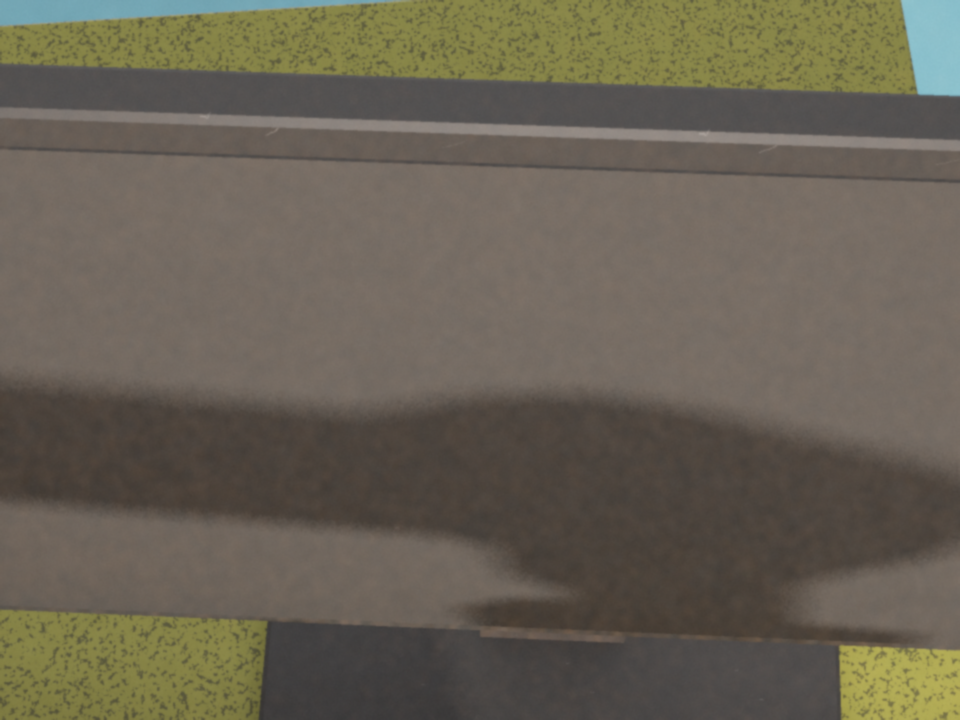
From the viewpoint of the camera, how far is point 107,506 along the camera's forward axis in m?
0.396

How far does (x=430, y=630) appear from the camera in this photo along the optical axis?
1.991ft

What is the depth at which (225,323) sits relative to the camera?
270 mm

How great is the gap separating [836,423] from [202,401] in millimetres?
124

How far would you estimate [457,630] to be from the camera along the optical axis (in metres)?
0.607

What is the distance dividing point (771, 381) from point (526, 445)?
6.3cm

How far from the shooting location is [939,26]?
1.401 m

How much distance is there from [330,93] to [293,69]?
0.511 metres

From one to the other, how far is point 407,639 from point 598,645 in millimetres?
73

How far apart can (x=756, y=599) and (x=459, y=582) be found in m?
0.088

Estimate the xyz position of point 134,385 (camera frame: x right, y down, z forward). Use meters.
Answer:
(-0.066, 0.005, 0.304)

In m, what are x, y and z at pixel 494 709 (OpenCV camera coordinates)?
(0.005, 0.132, 0.597)

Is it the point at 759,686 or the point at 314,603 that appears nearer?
the point at 314,603

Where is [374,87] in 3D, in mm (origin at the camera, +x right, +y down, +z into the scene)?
(-14, -35, 204)

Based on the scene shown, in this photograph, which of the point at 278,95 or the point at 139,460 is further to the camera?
the point at 139,460

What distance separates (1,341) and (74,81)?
9.2cm

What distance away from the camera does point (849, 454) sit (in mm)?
326

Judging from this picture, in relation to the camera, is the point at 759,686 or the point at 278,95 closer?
the point at 278,95

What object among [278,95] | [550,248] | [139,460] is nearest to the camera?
[278,95]

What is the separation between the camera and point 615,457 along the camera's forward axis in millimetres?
335

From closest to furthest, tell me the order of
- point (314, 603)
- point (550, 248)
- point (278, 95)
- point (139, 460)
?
point (278, 95), point (550, 248), point (139, 460), point (314, 603)

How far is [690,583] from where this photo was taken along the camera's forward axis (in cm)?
45.1

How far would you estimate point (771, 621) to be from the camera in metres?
0.499
